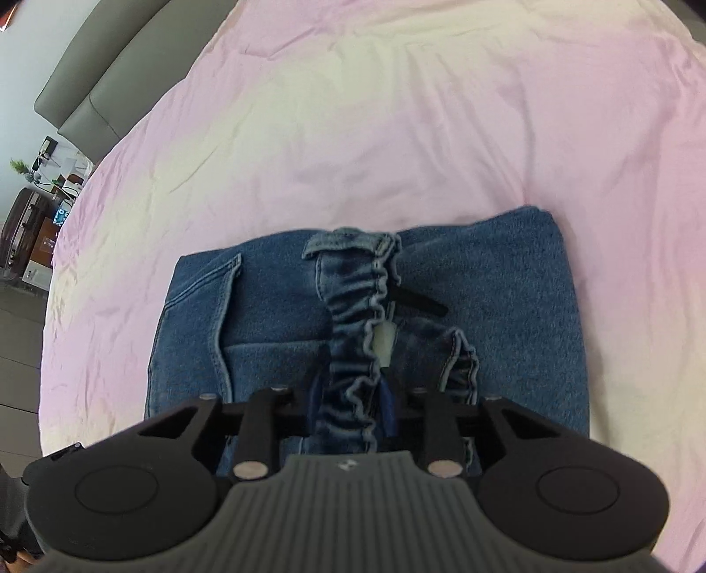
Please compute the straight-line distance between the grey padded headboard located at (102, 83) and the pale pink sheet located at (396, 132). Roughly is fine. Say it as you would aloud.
one hundred twenty-two centimetres
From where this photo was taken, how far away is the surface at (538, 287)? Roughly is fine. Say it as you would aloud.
eighteen centimetres
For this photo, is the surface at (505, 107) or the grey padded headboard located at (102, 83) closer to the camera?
the surface at (505, 107)
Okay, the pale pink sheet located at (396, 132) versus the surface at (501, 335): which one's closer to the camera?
the surface at (501, 335)
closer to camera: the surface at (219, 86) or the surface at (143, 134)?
the surface at (219, 86)
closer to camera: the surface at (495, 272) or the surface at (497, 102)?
the surface at (495, 272)
